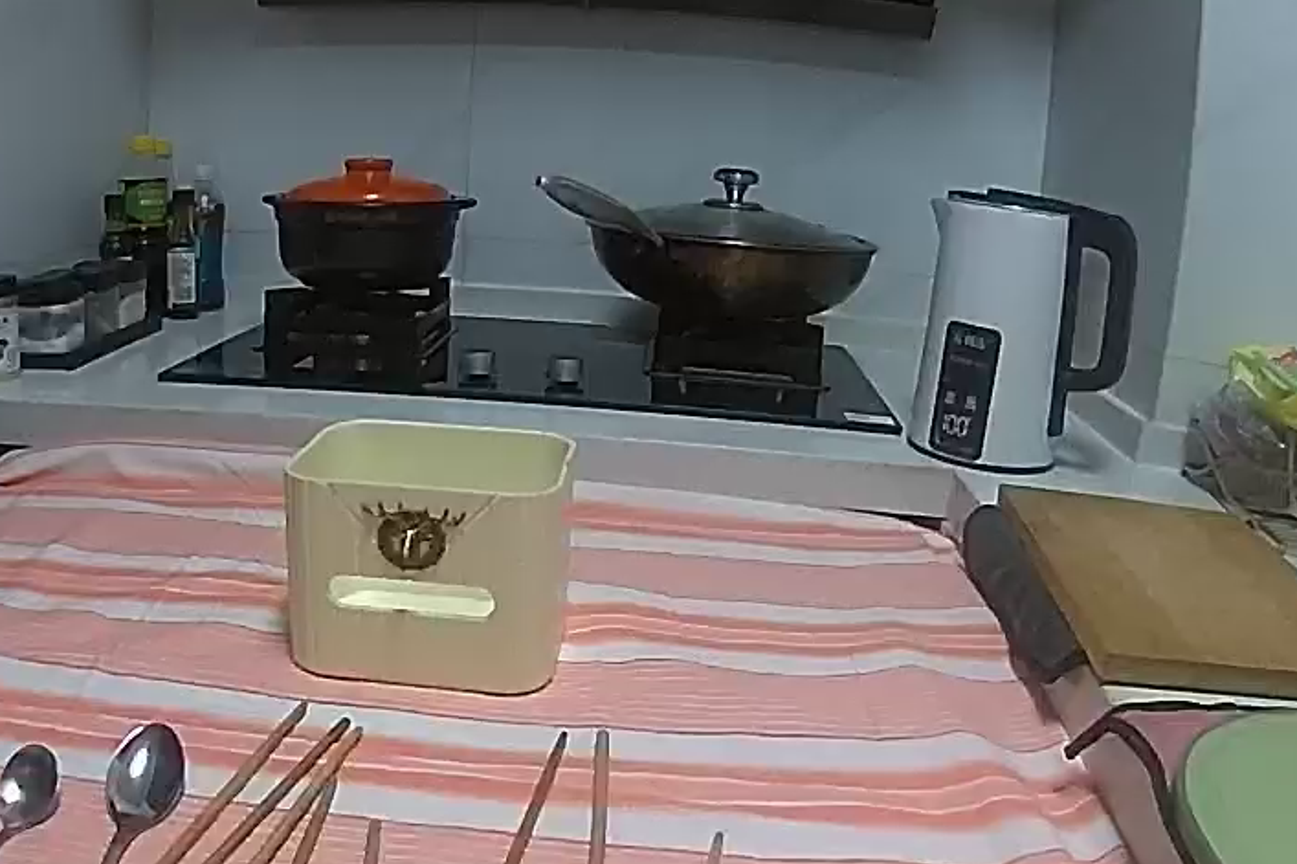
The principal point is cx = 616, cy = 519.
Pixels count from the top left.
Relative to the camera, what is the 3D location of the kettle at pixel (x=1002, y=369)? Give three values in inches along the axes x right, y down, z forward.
13.6, -6.3, 36.1
